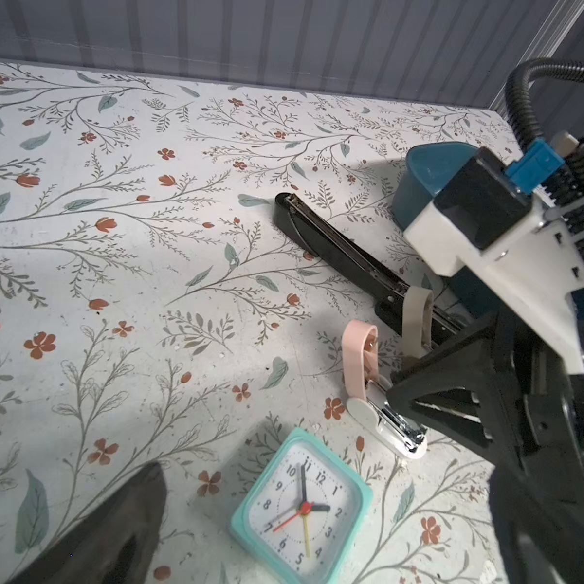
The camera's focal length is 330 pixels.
In this image, is the teal clock less than 9 inches from the tips of the fingers? Write 1 for yes and 0 for no. 1
